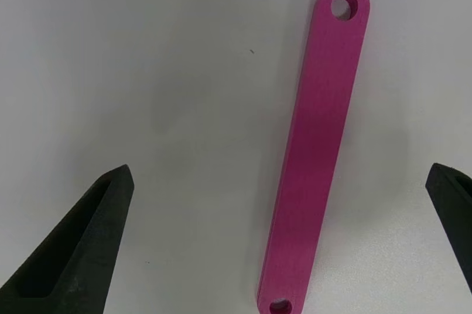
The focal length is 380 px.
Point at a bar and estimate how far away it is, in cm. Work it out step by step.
Pixel: (313, 160)
Endpoints: (286, 148), (337, 159)
Span in the image = √((337 - 286)² + (159 - 148)²) = 52 px
Actual span ≈ 1.9 cm
Depth = focal length · actual span / span in the image = 380 · 1.9 / 52 = 13.9 cm
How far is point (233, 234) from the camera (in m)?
0.15
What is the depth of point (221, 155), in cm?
14.4
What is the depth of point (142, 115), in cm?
13.9
